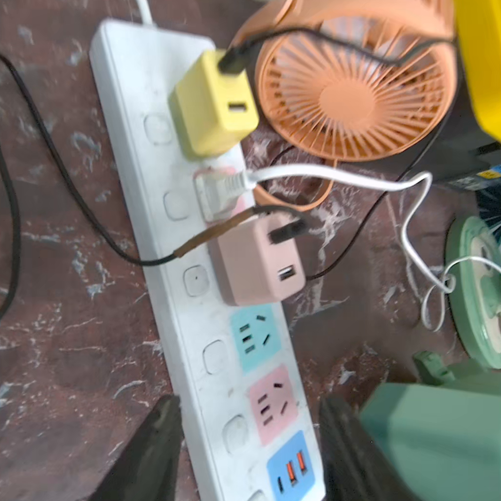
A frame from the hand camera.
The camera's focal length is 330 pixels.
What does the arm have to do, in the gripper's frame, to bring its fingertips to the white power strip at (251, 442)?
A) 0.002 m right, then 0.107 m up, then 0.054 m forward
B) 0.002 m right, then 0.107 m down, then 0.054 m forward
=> B
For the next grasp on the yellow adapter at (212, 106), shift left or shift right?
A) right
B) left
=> B
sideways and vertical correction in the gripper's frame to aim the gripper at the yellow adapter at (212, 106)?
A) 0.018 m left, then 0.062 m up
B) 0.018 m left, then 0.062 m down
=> A
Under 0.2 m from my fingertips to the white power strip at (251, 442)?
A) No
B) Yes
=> B
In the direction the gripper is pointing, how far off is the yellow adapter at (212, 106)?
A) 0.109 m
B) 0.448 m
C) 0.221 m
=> A
